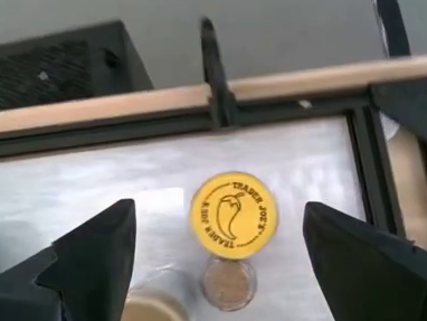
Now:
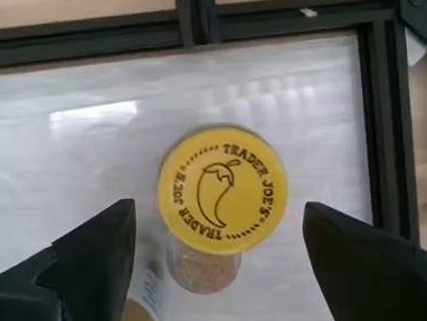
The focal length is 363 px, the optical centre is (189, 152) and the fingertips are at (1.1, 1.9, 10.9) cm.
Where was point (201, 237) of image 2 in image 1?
[220, 247]
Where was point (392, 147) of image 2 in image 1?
[383, 202]
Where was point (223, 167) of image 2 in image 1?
[233, 197]
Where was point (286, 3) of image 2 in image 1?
[287, 98]
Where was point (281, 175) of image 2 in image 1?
[271, 202]
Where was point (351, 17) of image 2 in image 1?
[337, 105]
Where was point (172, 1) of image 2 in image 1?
[205, 99]
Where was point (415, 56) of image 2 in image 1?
[390, 132]
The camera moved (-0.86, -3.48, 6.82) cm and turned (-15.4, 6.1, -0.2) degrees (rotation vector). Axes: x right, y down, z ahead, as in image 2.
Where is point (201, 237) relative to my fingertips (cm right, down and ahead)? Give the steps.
Same point in image 1: (220, 247)
Lens distortion: small
Corrected for the turn = (220, 247) rotated by (15.4, -6.1, 0.2) degrees = (181, 147)
Disparity in y = 147 - 237 = -90 px
Pixels from centre = 147 - 152 = -5 px
Depth = (focal length * move down - pixels from centre * move ahead) / disparity = (363 * (-3.48) - (-5) * 6.82) / (-90) = (-1263.24 - (-34.1)) / (-90) = -1229.14 / (-90) = 13.7 cm
Right of the camera = (x - centre x) * depth / focal length = (201 - 189) * 13.7 / 363 = 0.5 cm
Down from the camera = (y - centre y) * depth / focal length = (237 - 152) * 13.7 / 363 = 3.2 cm
From the fingertips = (right, down, depth) - fingertips = (0.5, 3.2, 13.7) - (1.1, 1.9, 10.9) = (-0.6, 1.3, 2.8) cm
Would the fingertips close on that exact spot? no
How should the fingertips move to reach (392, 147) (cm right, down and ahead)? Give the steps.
Same point in image 1: (383, 202)
Lens distortion: small
Corrected for the turn = (383, 202) rotated by (15.4, -6.1, 0.2) degrees = (336, 104)
Disparity in x = 336 - 392 = -56 px
Pixels from centre = 336 - 189 = 147 px
Depth = (focal length * move right - pixels from centre * move ahead) / disparity = (363 * (-0.86) - 147 * 6.82) / (-56) = (-312.18 - 1002.54) / (-56) = -1314.72 / (-56) = 23.5 cm
Right of the camera = (x - centre x) * depth / focal length = (392 - 189) * 23.5 / 363 = 13.1 cm
Down from the camera = (y - centre y) * depth / focal length = (147 - 152) * 23.5 / 363 = -0.3 cm
From the fingertips = (right, down, depth) - fingertips = (13.1, -0.3, 23.5) - (1.1, 1.9, 10.9) = (12.0, -2.2, 12.6) cm
Would the fingertips close on that exact spot? no
